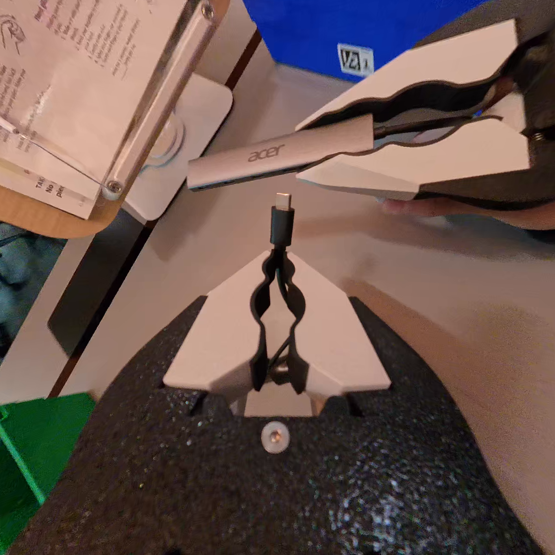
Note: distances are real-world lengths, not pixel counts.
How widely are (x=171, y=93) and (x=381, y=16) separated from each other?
194mm

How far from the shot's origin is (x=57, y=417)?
292 mm

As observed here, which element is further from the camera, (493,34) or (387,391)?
(493,34)

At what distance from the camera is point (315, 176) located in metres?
0.130

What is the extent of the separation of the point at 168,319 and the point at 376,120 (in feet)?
1.026

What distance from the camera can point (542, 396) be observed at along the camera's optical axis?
176 millimetres

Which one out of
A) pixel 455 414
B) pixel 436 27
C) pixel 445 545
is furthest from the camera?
pixel 436 27

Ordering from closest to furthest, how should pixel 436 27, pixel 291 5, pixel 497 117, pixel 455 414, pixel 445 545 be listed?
pixel 445 545
pixel 455 414
pixel 497 117
pixel 436 27
pixel 291 5

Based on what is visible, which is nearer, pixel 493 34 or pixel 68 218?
pixel 493 34

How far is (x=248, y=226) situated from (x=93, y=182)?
0.159 m

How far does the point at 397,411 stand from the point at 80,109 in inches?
12.37

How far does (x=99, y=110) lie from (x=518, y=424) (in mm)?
439

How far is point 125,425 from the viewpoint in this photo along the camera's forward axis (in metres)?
0.056

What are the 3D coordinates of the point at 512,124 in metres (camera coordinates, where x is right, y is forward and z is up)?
(0.113, 0.111, 0.073)

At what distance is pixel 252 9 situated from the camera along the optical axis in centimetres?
25.4

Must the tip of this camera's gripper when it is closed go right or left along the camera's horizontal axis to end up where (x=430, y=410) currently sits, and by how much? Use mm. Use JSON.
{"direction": "right", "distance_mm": 39}

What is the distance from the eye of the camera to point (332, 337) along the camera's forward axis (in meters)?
0.079

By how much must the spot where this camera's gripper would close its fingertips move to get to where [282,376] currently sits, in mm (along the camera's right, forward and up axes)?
(5, 76, -112)

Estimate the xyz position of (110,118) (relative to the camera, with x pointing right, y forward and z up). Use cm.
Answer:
(-15.6, 21.8, 14.8)

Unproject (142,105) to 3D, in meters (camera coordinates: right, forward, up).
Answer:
(-0.132, 0.228, 0.168)

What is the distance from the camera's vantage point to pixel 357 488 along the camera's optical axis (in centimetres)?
4.3

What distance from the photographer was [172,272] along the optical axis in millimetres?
328

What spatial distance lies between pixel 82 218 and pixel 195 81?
0.281m

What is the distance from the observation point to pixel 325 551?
37 mm

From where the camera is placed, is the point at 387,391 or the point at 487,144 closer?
the point at 387,391

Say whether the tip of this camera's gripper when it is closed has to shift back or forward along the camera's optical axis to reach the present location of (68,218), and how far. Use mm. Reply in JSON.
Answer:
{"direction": "forward", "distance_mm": 81}

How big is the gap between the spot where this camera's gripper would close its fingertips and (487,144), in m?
0.114
